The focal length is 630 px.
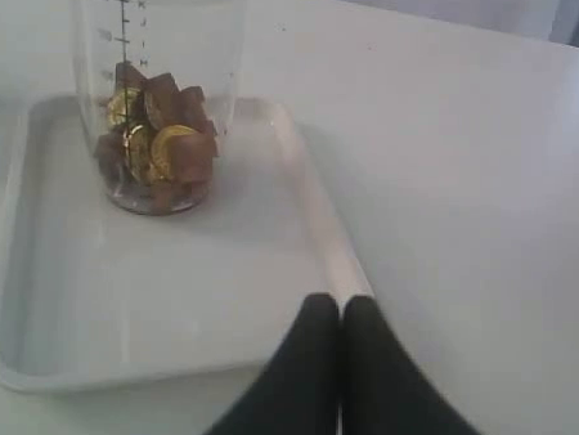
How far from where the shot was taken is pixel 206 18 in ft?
0.99

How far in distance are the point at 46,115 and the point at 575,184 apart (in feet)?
1.31

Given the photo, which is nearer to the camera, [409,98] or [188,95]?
[188,95]

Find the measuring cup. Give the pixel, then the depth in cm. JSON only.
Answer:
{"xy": [157, 63], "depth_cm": 31.0}

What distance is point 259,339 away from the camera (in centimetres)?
33.0

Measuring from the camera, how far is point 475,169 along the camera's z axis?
19.29 inches

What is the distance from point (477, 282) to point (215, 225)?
16.6 cm

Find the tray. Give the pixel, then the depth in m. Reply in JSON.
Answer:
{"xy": [64, 295], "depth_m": 0.337}

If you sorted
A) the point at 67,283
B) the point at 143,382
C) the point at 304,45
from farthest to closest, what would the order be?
the point at 304,45
the point at 67,283
the point at 143,382

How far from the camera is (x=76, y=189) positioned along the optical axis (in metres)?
0.40

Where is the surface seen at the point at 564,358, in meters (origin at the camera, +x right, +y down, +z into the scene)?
(0.150, 0.077, 0.343)

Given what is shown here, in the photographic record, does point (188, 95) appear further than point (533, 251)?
No

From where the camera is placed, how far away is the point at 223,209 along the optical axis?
0.41m

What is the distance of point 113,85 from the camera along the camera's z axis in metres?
0.32

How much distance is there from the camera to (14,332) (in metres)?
0.32

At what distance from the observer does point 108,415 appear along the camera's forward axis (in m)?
0.28

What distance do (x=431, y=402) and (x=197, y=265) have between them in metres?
0.29

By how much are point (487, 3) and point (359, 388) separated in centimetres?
74.8

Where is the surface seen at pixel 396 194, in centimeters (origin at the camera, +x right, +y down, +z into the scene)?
(7.7, -1.6, 44.9)
